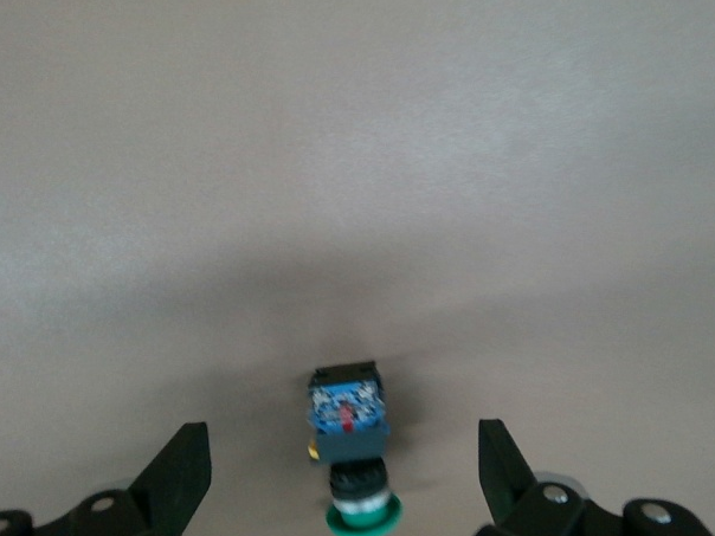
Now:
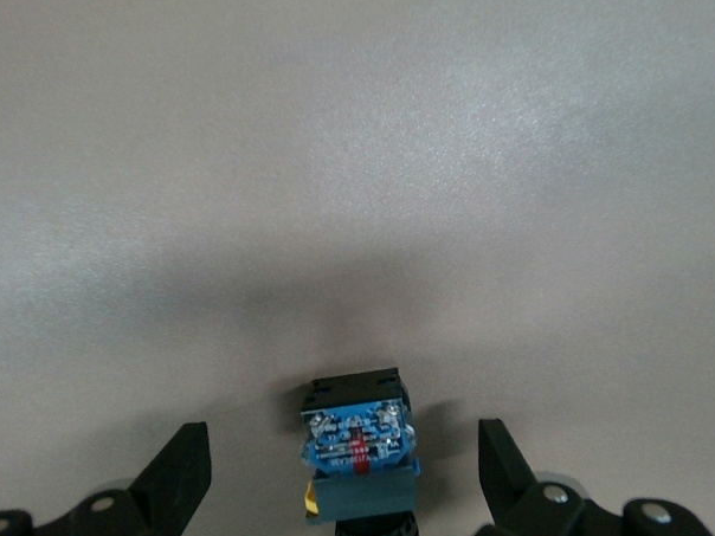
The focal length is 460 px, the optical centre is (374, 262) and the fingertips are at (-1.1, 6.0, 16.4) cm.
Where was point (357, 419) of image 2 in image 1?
[345, 394]
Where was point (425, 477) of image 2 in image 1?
[392, 435]
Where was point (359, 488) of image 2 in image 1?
[346, 441]
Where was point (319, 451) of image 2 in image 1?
[319, 415]
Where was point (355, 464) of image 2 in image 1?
[344, 425]
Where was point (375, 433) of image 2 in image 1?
[357, 404]
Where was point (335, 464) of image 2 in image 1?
[330, 425]
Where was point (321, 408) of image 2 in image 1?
[320, 386]
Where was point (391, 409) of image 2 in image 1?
[368, 389]
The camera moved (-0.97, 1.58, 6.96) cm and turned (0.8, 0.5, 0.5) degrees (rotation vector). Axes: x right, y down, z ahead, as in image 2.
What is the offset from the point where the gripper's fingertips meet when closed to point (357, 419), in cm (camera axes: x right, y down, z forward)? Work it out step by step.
Same point in image 1: (345, 394)
Lens distortion: small, but the point shifts too little to triangulate reliably
Estimated depth ≈ 14.6 cm
Right of the camera = (x − centre x) × depth / focal length = (357 − 374) × 14.6 / 460 = -0.5 cm
Down from the camera = (y − centre y) × depth / focal length = (419 − 262) × 14.6 / 460 = 5.0 cm
From the fingertips = (right, down, depth) − fingertips = (-0.5, 5.0, 14.6) − (-1.1, 6.0, 16.4) = (0.6, -1.0, -1.8) cm
Between the fingers? maybe
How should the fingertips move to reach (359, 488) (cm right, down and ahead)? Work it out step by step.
Same point in image 1: (346, 441)
Lens distortion: small
Without the rotation = (346, 441) rotated by (-0.8, -0.5, -0.5) degrees = (343, 449)
Disparity in y = 449 − 488 = -39 px
Pixels from centre = 449 − 262 = 187 px
Depth = (focal length × move down − pixels from centre × move ahead) / disparity = (460 × 1.58 − 187 × 6.96) / (-39) = (726.8 − 1301.52) / (-39) = -574.72 / (-39) = 14.7 cm
Right of the camera = (x − centre x) × depth / focal length = (359 − 374) × 14.7 / 460 = -0.5 cm
Down from the camera = (y − centre y) × depth / focal length = (488 − 262) × 14.7 / 460 = 7.2 cm
From the fingertips = (right, down, depth) − fingertips = (-0.5, 7.2, 14.7) − (-1.1, 6.0, 16.4) = (0.6, 1.2, -1.7) cm
Between the fingers? maybe
